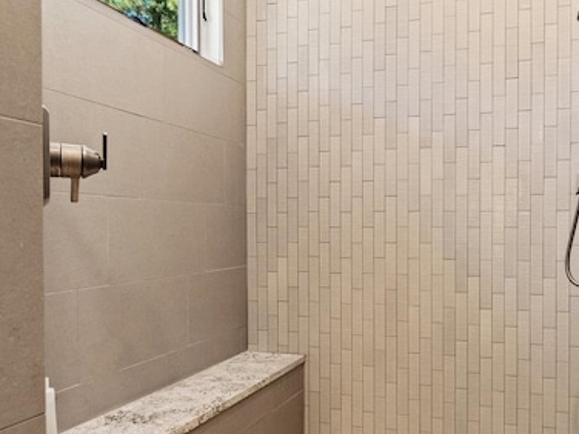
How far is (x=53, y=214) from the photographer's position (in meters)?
2.03

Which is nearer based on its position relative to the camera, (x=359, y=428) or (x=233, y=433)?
(x=233, y=433)

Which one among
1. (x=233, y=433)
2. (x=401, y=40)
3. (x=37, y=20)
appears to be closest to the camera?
(x=37, y=20)

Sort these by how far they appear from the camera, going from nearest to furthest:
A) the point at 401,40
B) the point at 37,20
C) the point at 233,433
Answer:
the point at 37,20 → the point at 233,433 → the point at 401,40

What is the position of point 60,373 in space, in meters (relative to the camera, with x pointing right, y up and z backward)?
(-0.74, -0.51, -2.06)

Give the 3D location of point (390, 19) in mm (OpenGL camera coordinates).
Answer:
(479, 934, -3034)

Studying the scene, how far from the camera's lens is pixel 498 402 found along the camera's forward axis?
112 inches

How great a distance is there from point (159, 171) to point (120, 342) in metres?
0.70

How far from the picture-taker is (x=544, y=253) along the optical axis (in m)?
2.78

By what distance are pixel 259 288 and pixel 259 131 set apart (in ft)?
2.63

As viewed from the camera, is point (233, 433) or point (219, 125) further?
point (219, 125)

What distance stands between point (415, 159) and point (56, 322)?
68.5 inches

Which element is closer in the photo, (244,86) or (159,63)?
(159,63)

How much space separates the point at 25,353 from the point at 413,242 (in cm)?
230

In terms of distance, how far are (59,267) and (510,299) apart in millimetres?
1913

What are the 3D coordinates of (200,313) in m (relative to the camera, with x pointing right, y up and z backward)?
(-0.40, -0.44, -2.87)

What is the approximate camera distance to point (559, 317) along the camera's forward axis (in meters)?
2.76

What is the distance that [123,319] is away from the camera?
237 cm

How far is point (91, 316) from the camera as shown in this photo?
2.21m

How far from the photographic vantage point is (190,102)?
2.82m

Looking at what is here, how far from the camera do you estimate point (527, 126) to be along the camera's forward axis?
2.82 meters

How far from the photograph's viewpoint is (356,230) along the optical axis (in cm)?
308

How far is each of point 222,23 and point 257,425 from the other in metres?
1.86
